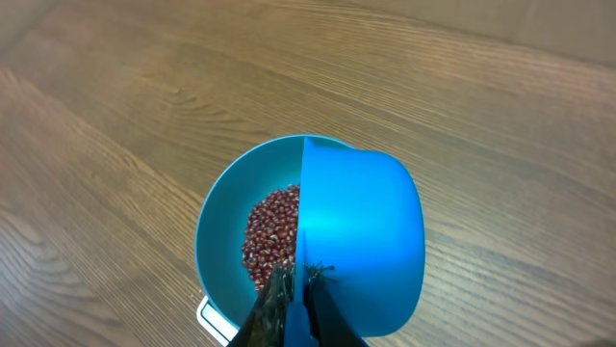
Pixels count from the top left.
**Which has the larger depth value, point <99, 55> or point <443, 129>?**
point <99, 55>

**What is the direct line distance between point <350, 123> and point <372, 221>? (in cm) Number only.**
30.4

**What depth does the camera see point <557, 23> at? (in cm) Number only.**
38.5

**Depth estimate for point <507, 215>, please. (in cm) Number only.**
31.2

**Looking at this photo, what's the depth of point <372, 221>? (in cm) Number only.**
10.5

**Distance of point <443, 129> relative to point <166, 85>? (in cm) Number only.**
41.8

